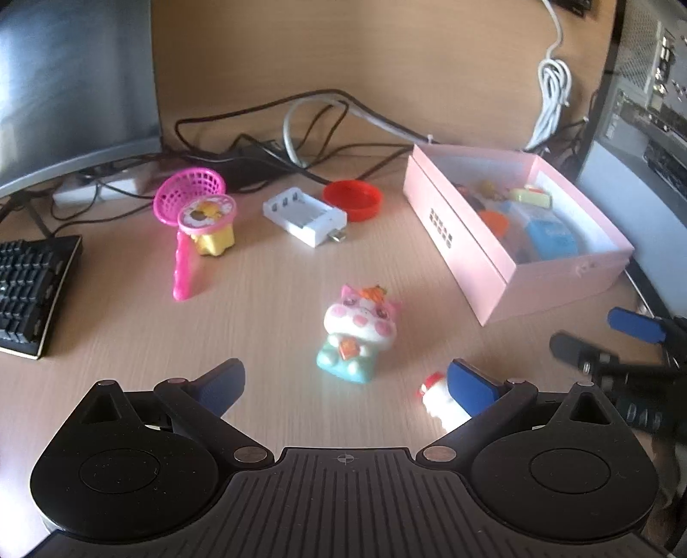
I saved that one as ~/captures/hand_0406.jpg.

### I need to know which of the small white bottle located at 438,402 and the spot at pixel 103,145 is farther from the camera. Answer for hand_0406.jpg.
The spot at pixel 103,145

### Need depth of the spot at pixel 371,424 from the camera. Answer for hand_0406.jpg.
Roughly 189 millimeters

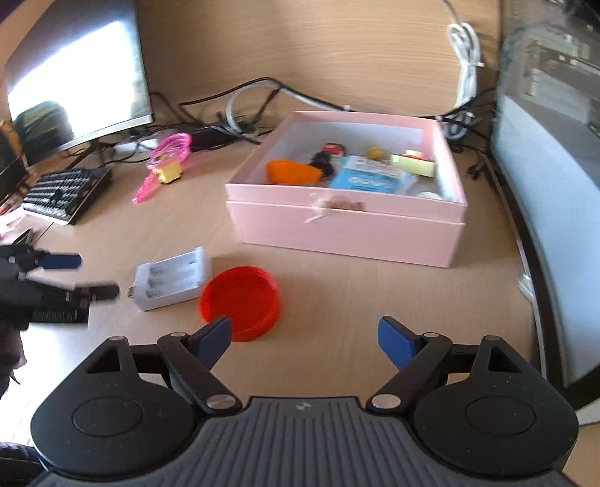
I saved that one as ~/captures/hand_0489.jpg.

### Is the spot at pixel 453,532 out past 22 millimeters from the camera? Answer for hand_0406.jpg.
Yes

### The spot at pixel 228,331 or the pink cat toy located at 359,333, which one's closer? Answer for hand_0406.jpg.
The pink cat toy located at 359,333

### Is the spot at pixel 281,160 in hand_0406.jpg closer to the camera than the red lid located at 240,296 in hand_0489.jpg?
No

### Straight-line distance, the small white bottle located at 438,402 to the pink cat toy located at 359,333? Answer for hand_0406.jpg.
Roughly 67 millimeters

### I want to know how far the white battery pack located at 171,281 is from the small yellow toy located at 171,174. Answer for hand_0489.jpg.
Roughly 219 millimeters

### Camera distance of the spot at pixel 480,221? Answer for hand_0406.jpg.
Roughly 229 millimeters

